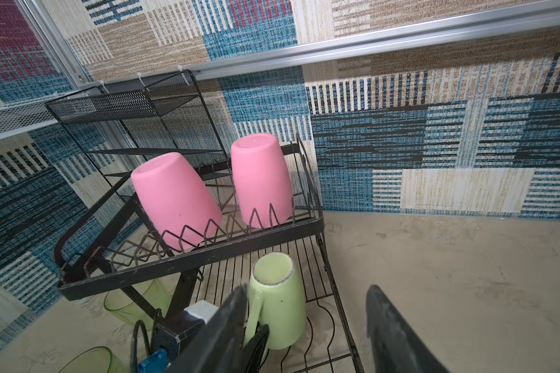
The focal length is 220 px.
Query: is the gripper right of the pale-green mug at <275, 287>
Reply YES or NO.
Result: YES
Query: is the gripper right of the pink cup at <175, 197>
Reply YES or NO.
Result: YES
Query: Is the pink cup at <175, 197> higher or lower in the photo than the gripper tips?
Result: higher
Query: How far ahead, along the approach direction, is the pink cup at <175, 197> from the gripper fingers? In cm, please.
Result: 16.6 centimetres
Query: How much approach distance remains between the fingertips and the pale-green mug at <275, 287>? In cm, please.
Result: 13.1 centimetres
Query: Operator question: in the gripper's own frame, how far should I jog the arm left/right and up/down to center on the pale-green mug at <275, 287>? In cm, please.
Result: left 4.3 centimetres, down 15.7 centimetres
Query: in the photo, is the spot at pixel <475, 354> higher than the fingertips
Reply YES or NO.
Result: NO
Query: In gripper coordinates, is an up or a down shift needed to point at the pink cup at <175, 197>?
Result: down
